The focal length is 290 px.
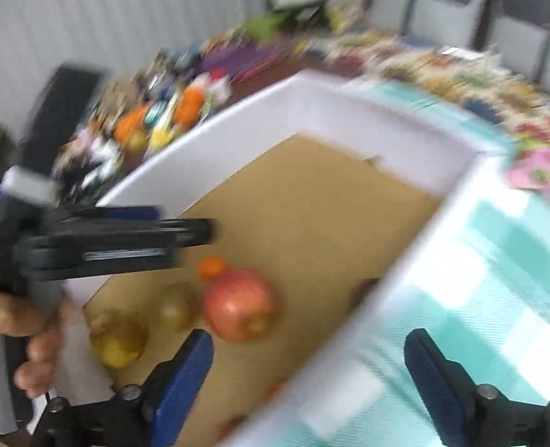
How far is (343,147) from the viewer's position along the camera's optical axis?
0.414m

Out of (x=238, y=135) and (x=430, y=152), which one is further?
(x=238, y=135)

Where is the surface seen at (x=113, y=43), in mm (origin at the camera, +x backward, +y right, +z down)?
(-1863, -1446, -1601)

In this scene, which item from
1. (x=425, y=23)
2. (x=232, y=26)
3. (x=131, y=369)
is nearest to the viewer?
(x=131, y=369)

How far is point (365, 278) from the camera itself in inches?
10.93

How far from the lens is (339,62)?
2.977ft

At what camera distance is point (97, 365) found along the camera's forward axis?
0.841ft

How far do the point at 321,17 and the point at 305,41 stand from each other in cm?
23.6

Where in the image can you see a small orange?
(211, 266)

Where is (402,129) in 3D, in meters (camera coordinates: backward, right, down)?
(-0.314, 0.151, -0.119)

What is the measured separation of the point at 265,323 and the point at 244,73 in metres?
0.887

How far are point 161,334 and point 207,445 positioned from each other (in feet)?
0.426

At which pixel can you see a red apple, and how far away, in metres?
(240,304), 0.228 metres

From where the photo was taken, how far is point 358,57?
891mm

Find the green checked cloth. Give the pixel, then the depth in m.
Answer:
(514, 318), 0.210 m

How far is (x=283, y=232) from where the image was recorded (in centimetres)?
33.6

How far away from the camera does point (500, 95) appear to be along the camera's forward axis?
0.625 m

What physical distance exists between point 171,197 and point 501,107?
852 millimetres

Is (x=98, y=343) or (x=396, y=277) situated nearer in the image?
(x=396, y=277)

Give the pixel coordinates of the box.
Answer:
[401,262]

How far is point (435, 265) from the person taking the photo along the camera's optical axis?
27.3 centimetres
